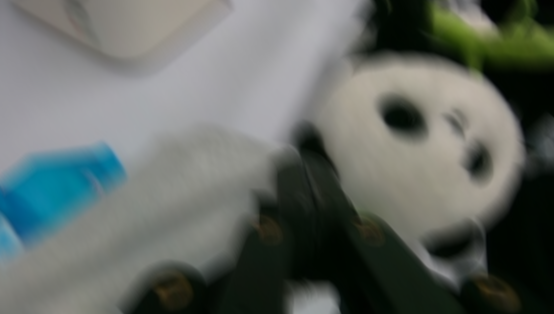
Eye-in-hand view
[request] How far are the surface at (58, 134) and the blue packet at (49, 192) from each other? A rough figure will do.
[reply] 11 centimetres
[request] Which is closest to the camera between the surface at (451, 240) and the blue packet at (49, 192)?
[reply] the blue packet at (49, 192)
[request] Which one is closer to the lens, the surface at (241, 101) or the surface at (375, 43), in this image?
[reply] the surface at (375, 43)
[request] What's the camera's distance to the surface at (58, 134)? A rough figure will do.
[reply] 23 centimetres
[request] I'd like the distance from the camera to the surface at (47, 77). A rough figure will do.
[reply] 25 centimetres
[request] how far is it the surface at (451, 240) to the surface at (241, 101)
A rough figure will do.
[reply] 20 centimetres
